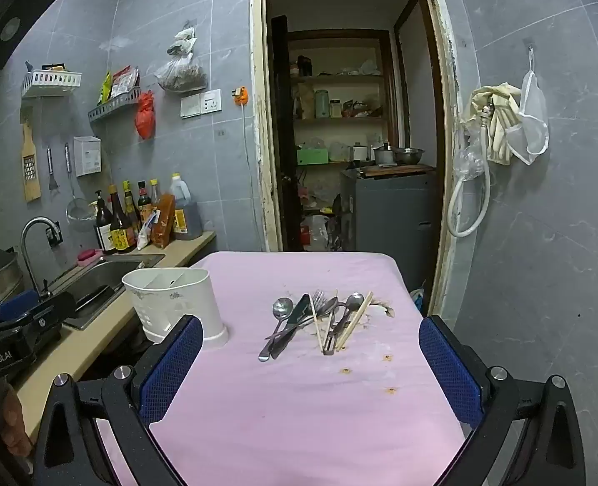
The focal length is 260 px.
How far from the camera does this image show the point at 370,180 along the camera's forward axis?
121.3 centimetres

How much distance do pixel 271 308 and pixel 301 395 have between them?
0.23 m

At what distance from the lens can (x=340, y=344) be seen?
0.39 meters

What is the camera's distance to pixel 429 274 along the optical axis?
1.12 metres

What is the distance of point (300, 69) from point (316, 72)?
0.15 metres

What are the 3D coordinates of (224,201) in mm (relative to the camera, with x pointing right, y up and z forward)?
(-285, 159, 948)

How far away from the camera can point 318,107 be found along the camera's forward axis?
1941mm

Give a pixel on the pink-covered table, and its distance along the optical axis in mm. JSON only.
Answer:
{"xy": [299, 412], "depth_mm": 273}

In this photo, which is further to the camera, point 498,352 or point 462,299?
point 462,299

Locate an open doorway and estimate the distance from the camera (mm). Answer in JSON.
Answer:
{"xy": [348, 129], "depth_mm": 2049}

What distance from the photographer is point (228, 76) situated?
0.77 metres

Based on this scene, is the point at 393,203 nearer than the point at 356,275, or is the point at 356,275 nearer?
the point at 356,275

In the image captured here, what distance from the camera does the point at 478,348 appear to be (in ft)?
2.63

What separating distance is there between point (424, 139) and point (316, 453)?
5.533ft

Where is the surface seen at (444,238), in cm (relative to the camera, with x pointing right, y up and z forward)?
(59.8, 1.9, 93.6)

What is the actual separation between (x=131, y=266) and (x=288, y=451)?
0.82 metres

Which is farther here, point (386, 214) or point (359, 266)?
point (386, 214)

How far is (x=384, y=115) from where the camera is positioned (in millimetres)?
1911

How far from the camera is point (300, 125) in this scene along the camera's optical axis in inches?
81.44
